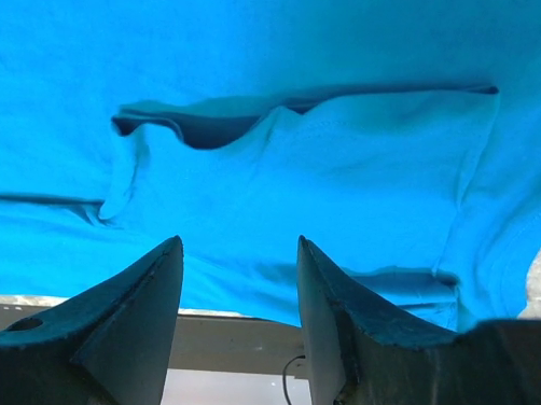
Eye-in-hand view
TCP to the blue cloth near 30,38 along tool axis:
2.5 inches
